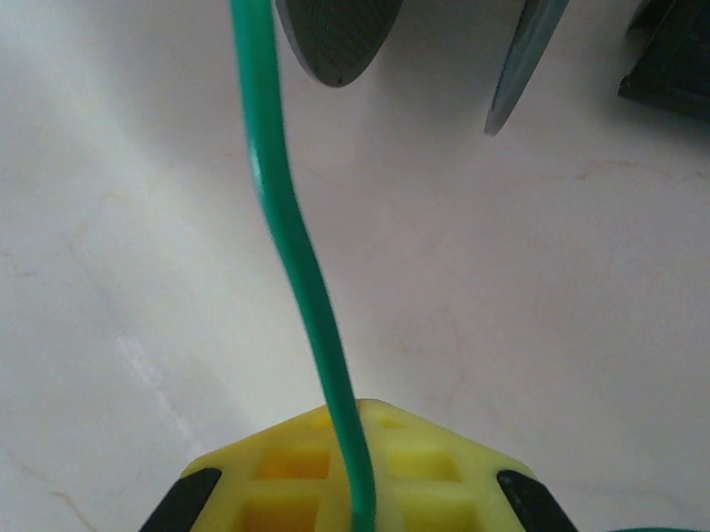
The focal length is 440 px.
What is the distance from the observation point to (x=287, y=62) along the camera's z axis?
8.95 inches

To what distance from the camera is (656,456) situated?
0.600ft

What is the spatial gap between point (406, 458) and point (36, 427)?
0.214 metres

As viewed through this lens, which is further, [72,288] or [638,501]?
[72,288]

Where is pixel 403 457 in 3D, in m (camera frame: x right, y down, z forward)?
(0.008, 0.032, 0.072)

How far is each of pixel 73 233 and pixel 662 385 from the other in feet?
0.946

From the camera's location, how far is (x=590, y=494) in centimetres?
18.3

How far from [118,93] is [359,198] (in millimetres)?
145

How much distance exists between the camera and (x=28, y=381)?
211 mm

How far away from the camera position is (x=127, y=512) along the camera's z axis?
0.646ft

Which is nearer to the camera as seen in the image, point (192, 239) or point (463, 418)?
point (463, 418)

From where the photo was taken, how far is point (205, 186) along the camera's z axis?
0.220 meters

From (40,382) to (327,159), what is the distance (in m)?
0.178

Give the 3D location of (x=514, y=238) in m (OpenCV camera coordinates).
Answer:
(0.075, -0.013, 0.203)

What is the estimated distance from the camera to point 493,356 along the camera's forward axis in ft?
0.640

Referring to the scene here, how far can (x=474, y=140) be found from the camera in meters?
0.213

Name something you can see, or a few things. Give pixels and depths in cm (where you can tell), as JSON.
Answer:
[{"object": "black box", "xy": [671, 67], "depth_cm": 17.0}, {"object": "green cable", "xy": [301, 277]}]
